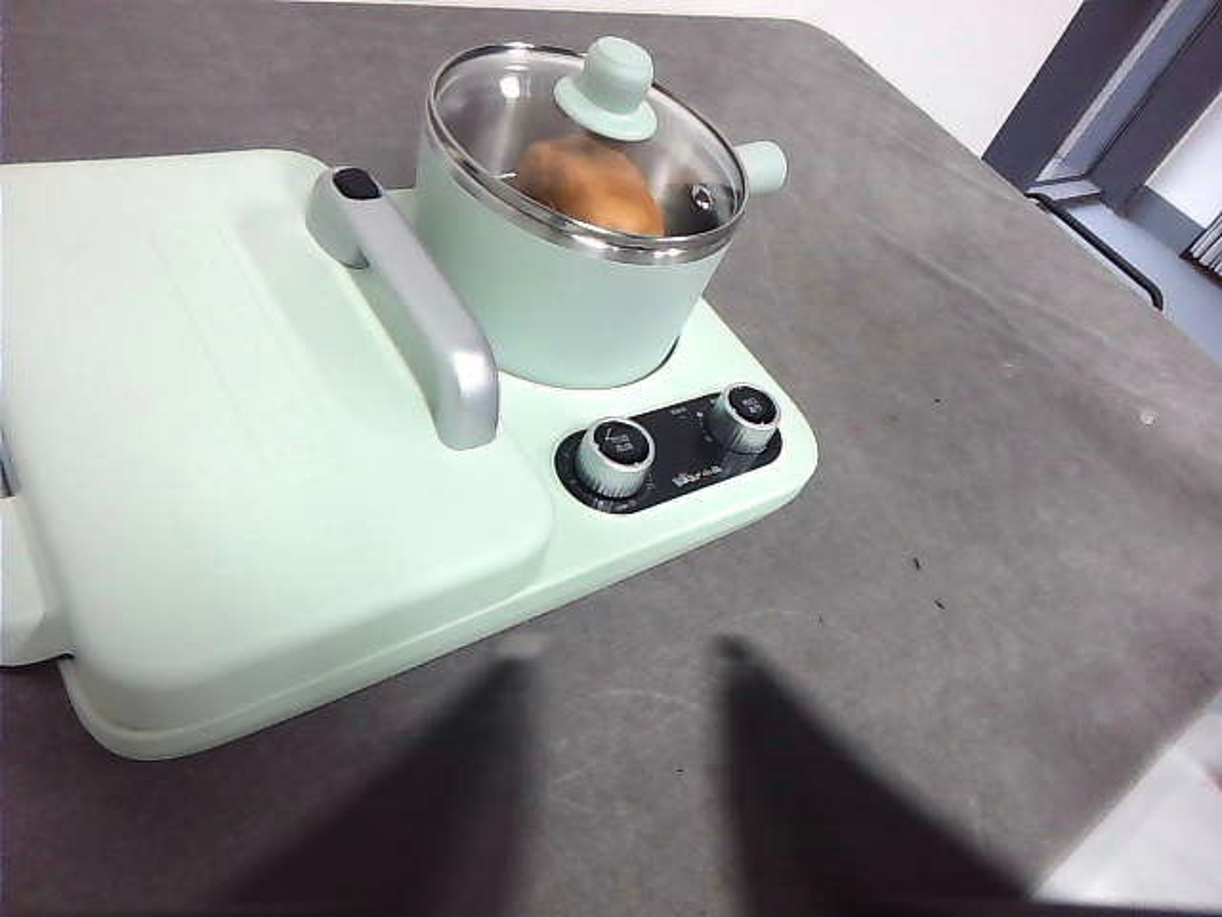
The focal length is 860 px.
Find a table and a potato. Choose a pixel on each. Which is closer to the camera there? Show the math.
Table: at (993, 499), depth ≈ 57.2 cm
Potato: at (590, 184), depth ≈ 40.0 cm
Depths: 40.0 < 57.2
Closer to the camera: potato
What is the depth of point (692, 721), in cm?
39.4
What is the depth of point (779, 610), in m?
0.454
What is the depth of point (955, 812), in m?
0.409
